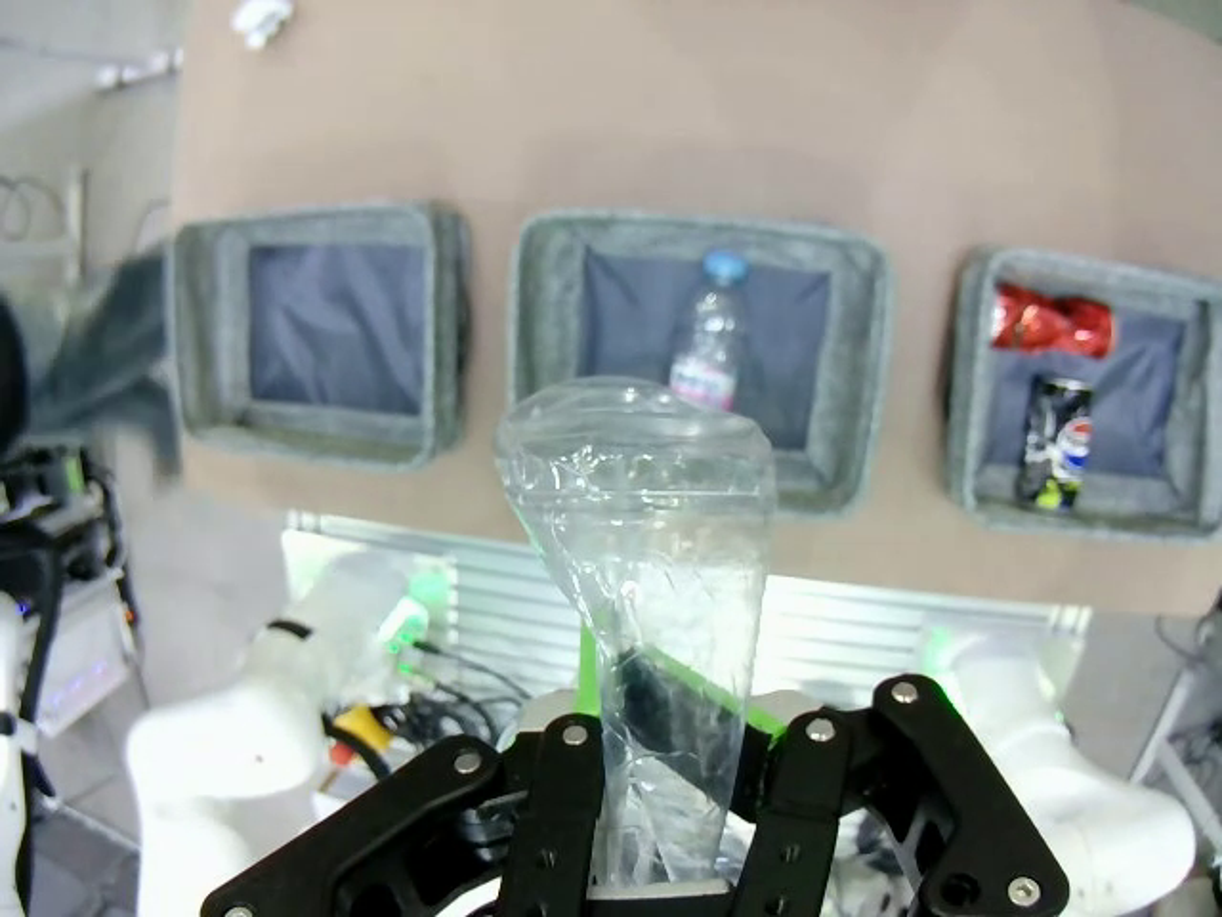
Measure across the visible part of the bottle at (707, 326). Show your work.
Real size ~ 4.4 cm
Opposite edges: (687, 322), (742, 333)
Apparent size = sqrt((742 - 687)**2 + (333 - 322)**2) = 56 px
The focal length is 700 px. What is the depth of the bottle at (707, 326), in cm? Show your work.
Distance from the camera = focal length * real size / apparent size = 700 * 4.4 / 56 = 55.0 cm
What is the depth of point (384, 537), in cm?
85.1
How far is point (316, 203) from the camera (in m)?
0.60
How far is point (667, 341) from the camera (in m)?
0.58
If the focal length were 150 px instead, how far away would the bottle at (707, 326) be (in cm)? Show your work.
Distance from the camera = focal length * real size / apparent size = 150 * 4.4 / 56 = 11.8 cm
